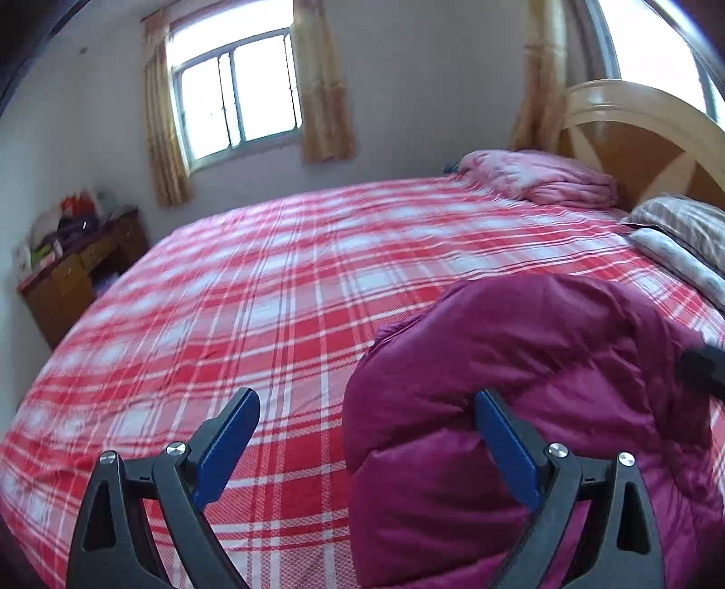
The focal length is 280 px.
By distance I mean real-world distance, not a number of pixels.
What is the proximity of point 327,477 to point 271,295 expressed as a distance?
0.297m

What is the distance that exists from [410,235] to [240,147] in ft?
6.034

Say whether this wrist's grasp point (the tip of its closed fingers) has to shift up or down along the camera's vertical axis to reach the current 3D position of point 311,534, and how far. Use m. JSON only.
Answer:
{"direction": "down", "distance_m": 0.114}

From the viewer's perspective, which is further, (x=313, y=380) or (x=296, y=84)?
(x=296, y=84)

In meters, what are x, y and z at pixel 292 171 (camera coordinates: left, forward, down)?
(0.540, 1.799, -1.005)

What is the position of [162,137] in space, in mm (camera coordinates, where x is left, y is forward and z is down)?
(1515, 1346, -1277)

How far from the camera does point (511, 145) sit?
1113mm

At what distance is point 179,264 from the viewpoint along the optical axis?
625mm

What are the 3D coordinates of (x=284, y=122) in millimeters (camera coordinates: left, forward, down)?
(607, 1658, -1385)

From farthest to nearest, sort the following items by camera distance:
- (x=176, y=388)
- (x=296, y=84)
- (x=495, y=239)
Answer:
(x=296, y=84), (x=495, y=239), (x=176, y=388)

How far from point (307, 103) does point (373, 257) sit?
1673mm

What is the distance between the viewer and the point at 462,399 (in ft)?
0.392

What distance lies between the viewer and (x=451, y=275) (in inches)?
15.43

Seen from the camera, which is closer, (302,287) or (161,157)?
(302,287)

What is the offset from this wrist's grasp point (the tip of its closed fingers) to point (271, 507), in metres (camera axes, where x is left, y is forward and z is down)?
(0.069, 0.024, 0.107)

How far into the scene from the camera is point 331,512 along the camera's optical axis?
5.97 inches

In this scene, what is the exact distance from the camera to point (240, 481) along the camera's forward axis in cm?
17.1

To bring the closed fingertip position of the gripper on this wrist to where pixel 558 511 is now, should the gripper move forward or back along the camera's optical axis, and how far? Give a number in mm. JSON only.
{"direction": "back", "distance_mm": 88}

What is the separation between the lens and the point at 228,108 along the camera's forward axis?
4.916 ft

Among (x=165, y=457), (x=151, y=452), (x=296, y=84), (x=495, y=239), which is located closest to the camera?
(x=165, y=457)

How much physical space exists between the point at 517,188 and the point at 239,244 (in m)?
0.835

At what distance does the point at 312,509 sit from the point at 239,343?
22.6 centimetres

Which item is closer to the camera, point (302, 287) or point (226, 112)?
point (302, 287)

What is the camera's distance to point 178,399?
0.808 ft

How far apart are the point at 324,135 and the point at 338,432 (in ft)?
6.173

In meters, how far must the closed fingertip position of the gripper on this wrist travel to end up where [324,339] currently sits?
0.186

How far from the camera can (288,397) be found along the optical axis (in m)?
0.244
